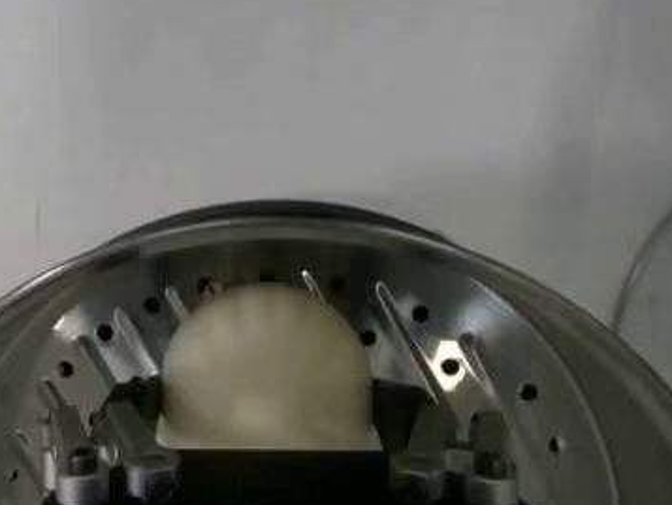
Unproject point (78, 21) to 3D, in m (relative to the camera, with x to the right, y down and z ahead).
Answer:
(-0.158, -0.142, 0.362)

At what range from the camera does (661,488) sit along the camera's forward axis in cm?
23.6

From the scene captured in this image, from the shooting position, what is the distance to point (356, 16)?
0.387 meters

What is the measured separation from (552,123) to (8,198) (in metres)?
0.344

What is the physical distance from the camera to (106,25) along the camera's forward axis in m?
0.365

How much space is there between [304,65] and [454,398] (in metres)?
0.225

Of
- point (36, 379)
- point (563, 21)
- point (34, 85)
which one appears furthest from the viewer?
point (563, 21)

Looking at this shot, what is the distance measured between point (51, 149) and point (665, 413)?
34.0 cm

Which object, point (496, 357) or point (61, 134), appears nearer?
point (496, 357)

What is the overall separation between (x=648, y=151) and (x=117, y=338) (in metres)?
0.345

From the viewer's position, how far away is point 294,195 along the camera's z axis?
392 mm

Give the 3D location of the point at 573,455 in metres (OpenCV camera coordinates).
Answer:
(0.091, 0.079, 0.261)

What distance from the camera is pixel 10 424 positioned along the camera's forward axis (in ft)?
0.788

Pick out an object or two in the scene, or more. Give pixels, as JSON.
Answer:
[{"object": "steamed baozi", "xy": [262, 368]}]

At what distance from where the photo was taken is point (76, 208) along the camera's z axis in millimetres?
374

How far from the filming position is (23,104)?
36.3cm

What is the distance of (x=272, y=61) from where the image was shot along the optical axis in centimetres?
38.3

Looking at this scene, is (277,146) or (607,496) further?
(277,146)
